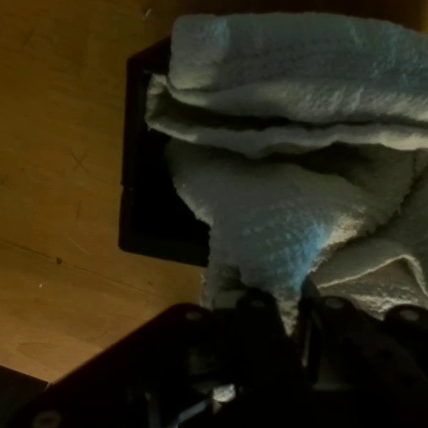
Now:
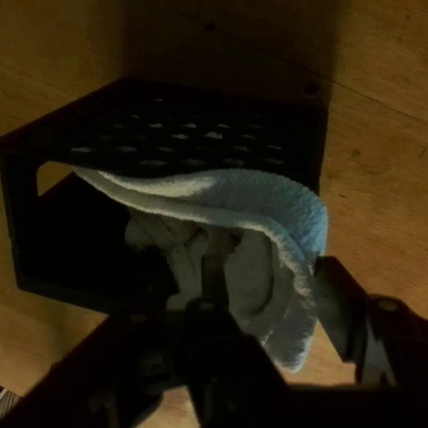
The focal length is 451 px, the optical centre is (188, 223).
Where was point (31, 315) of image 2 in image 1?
[152, 304]
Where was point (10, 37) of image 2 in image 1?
out of view
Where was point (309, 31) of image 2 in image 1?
out of view
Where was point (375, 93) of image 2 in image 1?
out of view
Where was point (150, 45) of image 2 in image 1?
out of view
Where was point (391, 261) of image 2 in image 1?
out of view
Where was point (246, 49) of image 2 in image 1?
out of view
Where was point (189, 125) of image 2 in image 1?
out of view
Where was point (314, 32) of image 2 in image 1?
out of view
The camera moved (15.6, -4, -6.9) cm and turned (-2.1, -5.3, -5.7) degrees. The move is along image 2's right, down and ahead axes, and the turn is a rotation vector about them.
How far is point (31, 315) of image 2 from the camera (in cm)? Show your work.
Match in image 1: (152, 304)
Lens distortion: small
With the camera's turn undone = (152, 304) rotated by (2.1, 5.3, 5.7) degrees = (187, 285)
Parallax in x = 187 − 31 = 156 px
Pixels from centre = 187 − 188 = -1 px
Depth = (focal length × move right − pixels from centre × move ahead) ÷ parallax = (451 × 15.6 − (-1) × (-6.9)) ÷ 156 = (7035.6 − 6.9) ÷ 156 = 7028.7 ÷ 156 = 45.1 cm
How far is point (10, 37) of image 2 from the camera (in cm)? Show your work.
Match in image 1: out of view, so can't triangulate
Estimated depth ≈ 31.2 cm
